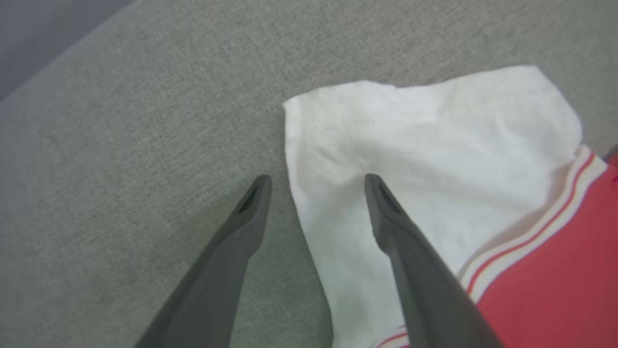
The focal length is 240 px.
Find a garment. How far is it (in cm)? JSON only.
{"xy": [466, 140], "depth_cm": 10.5}
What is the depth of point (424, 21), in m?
0.108
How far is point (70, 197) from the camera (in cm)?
10.3
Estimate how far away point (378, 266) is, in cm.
10.8
